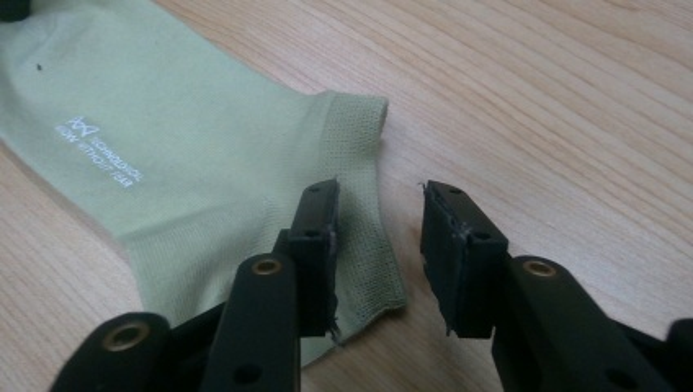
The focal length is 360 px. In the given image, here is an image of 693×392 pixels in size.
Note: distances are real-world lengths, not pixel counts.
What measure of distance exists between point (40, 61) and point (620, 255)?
21.8 cm

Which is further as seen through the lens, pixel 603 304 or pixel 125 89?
pixel 125 89

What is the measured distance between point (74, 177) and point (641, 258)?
18.7 cm

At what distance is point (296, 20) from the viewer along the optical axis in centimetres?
14.6

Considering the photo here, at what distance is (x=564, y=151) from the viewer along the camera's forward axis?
0.400ft

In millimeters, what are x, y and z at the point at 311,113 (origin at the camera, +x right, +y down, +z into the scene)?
(-12, -28, 121)

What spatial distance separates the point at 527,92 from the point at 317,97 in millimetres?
77

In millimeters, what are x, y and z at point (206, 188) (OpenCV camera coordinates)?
(-40, -2, 102)

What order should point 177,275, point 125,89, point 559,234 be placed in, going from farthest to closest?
point 125,89
point 559,234
point 177,275

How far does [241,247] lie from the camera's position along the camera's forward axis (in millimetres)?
96

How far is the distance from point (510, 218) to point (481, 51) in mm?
68

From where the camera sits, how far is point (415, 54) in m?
0.138

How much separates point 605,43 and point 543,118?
0.148 ft

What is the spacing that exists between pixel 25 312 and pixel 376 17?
0.526 feet

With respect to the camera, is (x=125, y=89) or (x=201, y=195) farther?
(x=125, y=89)

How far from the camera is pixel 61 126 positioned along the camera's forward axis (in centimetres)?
12.9

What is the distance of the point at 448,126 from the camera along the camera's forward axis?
127 mm

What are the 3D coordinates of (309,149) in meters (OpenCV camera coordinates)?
(-0.010, -0.013, 0.103)

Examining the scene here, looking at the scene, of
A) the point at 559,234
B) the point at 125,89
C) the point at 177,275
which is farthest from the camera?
the point at 125,89

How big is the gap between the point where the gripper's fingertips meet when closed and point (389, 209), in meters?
0.006

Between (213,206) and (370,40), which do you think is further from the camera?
(370,40)

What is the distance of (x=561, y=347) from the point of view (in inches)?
1.99

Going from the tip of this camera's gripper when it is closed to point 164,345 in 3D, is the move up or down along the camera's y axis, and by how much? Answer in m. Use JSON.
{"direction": "down", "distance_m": 0.016}

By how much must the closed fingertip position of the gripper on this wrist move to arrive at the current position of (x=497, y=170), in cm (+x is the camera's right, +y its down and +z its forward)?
(4.3, -1.5, 0.8)

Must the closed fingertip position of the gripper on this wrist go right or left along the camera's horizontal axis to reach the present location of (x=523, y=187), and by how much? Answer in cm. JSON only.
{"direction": "right", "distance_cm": 5.0}

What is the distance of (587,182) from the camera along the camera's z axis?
0.118 m

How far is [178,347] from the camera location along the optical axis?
58 mm
